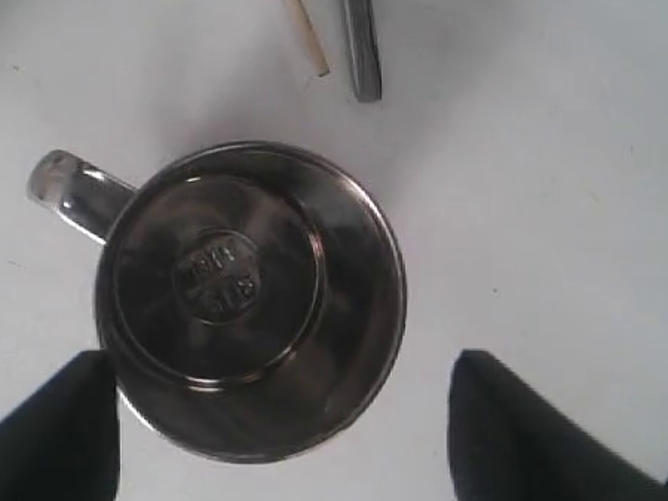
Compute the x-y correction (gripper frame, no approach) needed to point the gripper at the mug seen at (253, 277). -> Left: 1.0 centimeters, then down: 4.2 centimeters
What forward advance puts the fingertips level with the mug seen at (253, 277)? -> 13.3 centimeters
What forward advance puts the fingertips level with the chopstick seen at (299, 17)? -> 18.1 centimeters
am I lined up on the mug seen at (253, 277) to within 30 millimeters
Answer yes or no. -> No
